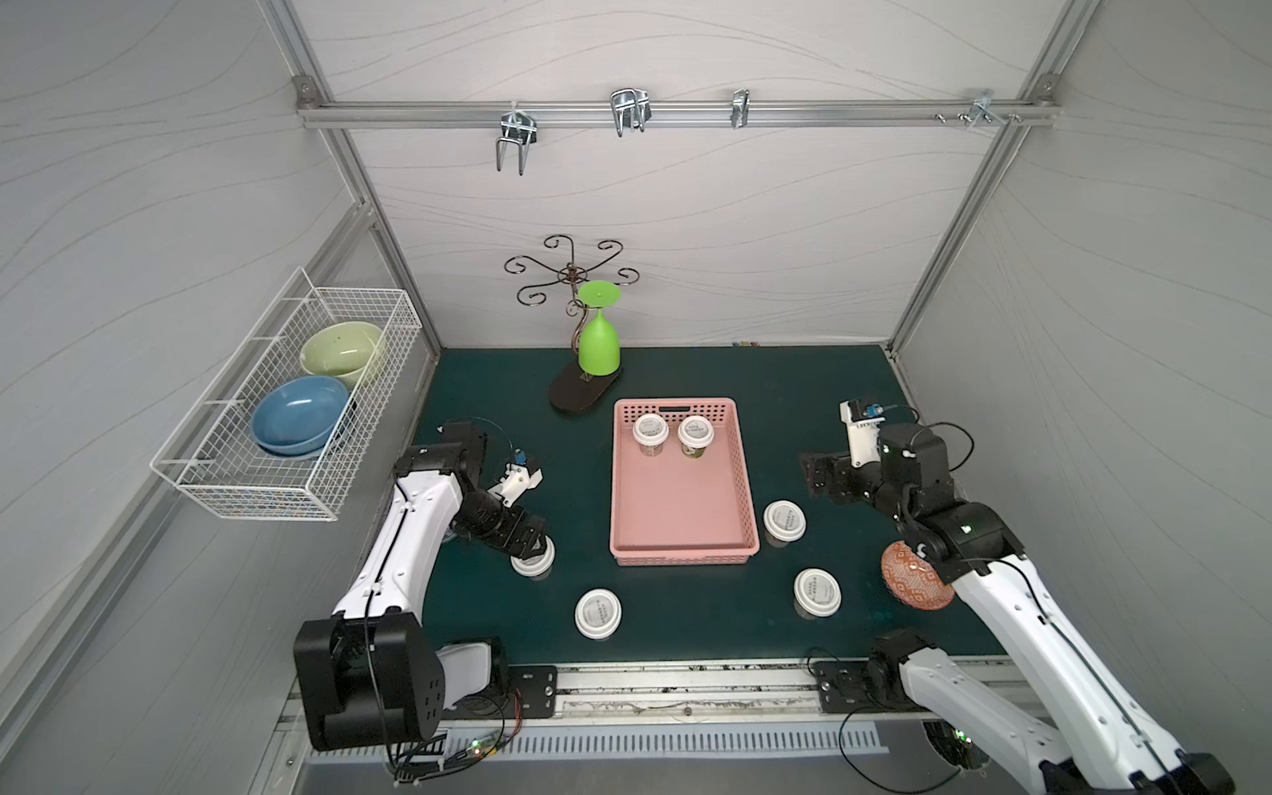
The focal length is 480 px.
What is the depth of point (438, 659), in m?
0.457
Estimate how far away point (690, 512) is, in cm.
94.4
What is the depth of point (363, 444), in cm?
66.2
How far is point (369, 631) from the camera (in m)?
0.422
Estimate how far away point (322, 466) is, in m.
0.573
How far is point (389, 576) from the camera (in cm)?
44.5
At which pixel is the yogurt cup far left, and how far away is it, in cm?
(651, 430), 99.2 cm
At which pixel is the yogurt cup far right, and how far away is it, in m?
(695, 432), 0.997 m
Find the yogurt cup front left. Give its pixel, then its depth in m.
(597, 614), 0.765 m
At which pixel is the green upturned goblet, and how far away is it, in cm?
(600, 360), 93.1 cm
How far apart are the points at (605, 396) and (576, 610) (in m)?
0.495
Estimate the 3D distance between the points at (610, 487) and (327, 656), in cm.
53.5
